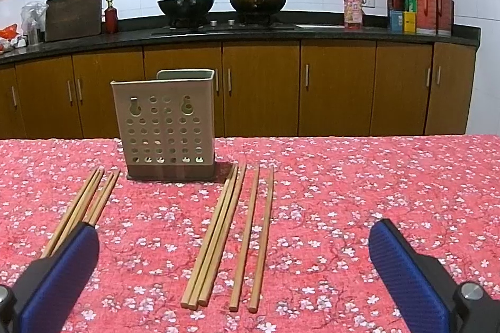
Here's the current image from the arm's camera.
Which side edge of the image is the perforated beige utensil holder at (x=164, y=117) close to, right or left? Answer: left
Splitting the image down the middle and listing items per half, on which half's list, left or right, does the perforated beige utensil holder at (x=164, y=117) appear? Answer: left
